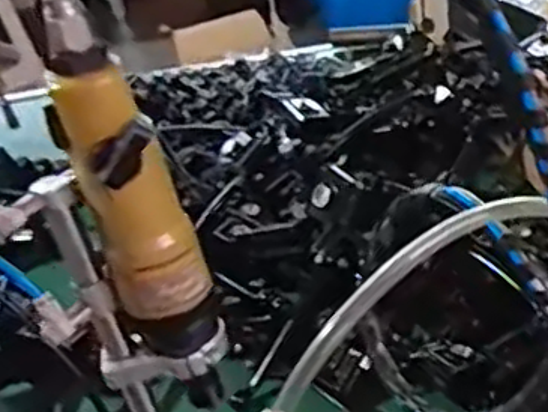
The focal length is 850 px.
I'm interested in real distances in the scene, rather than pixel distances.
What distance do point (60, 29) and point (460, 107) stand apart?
625mm

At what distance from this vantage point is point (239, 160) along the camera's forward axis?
96.6 cm

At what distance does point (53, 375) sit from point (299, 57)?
26.29 inches

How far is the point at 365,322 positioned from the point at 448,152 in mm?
356

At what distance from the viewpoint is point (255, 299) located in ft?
2.46

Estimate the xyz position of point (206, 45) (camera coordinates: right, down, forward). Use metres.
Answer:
(-0.127, -0.336, 1.927)

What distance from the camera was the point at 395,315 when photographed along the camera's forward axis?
0.73 metres

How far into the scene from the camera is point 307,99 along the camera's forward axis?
3.244 feet

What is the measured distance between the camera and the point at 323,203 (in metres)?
0.75

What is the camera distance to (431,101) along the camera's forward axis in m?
0.96

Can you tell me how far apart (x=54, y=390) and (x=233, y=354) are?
0.15 meters

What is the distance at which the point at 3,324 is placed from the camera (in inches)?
30.88

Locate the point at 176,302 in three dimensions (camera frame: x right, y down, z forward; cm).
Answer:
(-4.2, 4.6, 41.6)

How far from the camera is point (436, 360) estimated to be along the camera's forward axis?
659 mm

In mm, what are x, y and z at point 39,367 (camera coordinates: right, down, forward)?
(-189, 138, 780)

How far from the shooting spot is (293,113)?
3.202 ft

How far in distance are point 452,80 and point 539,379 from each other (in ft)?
1.61
